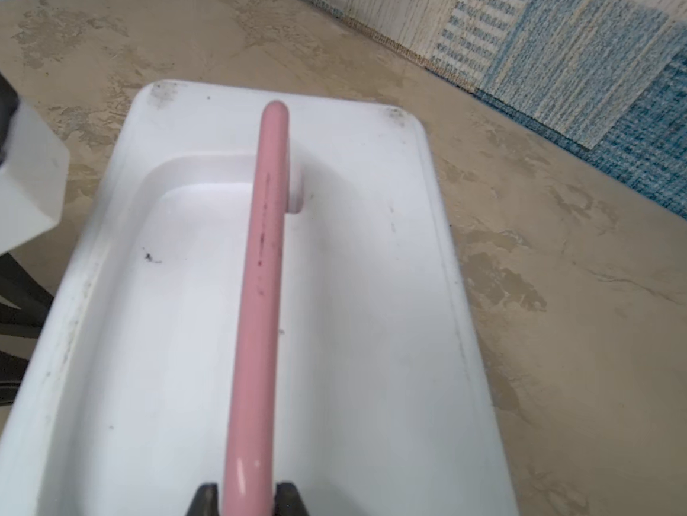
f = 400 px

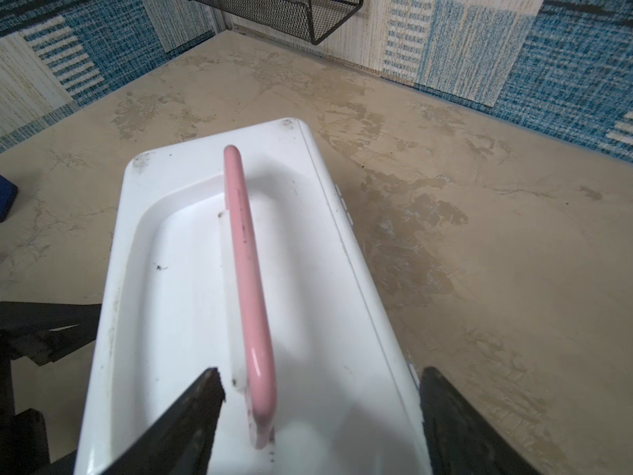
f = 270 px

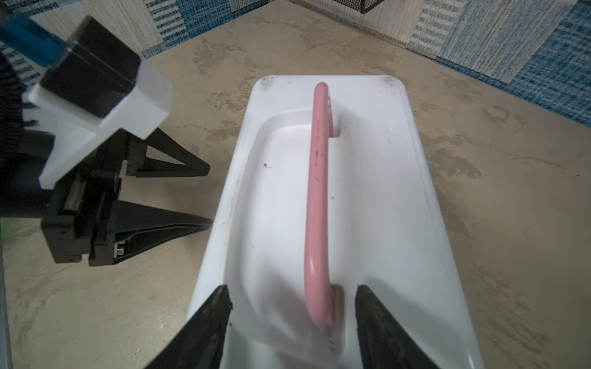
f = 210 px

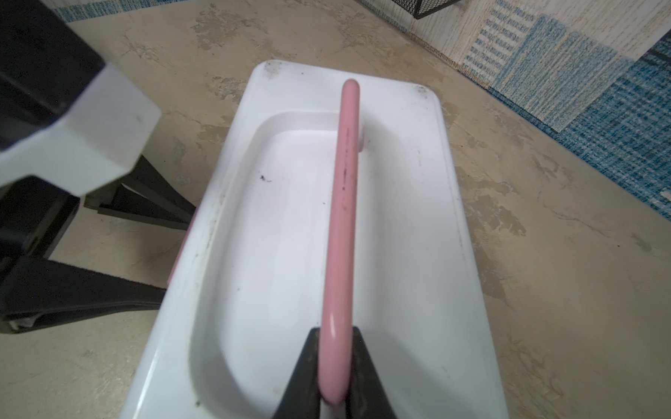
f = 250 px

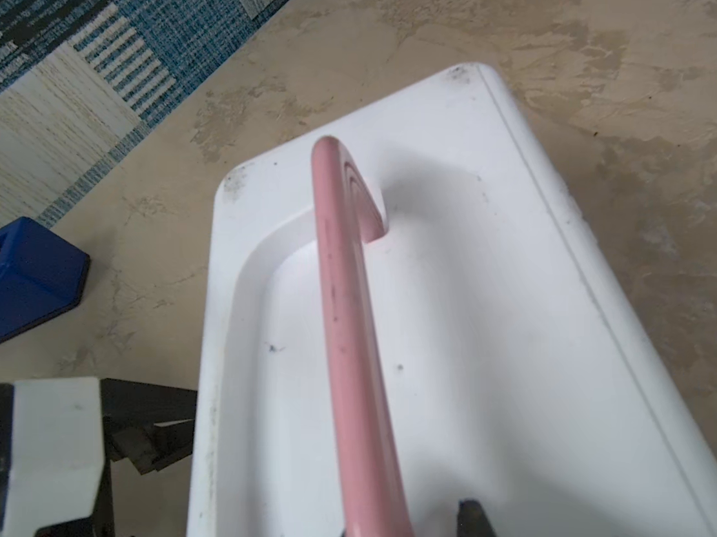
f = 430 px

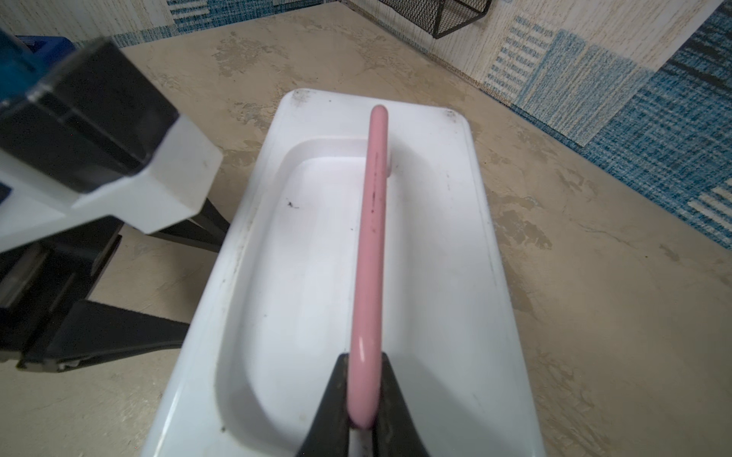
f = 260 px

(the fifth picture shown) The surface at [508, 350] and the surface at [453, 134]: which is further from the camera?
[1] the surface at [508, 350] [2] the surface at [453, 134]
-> 2
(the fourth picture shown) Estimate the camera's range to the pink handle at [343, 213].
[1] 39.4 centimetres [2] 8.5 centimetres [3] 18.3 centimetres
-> 2
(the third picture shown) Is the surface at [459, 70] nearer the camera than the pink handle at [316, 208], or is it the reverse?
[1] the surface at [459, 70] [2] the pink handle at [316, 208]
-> 2
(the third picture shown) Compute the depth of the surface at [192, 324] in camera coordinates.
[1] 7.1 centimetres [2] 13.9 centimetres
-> 1
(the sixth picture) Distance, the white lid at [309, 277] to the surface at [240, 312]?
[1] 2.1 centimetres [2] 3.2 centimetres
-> 2
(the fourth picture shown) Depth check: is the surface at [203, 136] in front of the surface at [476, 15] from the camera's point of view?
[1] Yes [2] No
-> 1
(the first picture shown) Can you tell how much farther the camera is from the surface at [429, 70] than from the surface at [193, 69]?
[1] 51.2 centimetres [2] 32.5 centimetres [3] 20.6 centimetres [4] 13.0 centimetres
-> 4
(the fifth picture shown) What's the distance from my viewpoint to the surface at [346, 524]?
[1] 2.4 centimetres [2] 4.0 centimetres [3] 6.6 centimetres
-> 3
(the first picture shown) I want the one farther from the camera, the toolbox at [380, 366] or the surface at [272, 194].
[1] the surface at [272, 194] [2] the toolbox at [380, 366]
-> 2
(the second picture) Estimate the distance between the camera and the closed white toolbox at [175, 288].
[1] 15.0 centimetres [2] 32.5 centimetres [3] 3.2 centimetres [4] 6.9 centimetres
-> 1
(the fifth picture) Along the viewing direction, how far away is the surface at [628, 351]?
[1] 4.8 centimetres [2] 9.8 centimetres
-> 2
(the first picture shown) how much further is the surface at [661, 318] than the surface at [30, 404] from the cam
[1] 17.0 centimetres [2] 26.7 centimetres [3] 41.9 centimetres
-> 2
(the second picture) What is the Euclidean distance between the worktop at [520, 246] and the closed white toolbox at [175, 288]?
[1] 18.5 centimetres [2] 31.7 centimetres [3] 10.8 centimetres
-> 2
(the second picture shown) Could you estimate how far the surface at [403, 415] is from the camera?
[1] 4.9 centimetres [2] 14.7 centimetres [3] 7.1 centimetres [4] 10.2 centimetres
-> 4
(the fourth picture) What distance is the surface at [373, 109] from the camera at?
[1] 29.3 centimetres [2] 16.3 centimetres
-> 2
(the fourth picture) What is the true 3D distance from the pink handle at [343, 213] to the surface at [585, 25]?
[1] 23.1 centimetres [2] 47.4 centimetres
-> 2
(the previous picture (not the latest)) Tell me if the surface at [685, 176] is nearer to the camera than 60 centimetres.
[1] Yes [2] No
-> 1
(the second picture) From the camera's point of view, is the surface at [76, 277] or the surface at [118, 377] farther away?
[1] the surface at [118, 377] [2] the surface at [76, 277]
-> 2
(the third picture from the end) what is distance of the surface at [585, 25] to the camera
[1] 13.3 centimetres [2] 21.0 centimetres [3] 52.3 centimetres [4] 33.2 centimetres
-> 4
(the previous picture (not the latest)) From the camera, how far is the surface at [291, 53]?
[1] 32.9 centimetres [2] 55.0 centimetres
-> 2
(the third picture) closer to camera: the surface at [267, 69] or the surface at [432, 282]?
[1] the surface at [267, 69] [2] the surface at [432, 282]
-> 2
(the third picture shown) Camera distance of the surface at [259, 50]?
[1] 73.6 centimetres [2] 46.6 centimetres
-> 2
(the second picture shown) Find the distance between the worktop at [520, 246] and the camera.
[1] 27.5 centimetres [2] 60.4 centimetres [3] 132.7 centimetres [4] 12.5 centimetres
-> 1
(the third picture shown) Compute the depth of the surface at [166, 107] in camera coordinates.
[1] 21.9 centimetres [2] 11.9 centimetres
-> 2
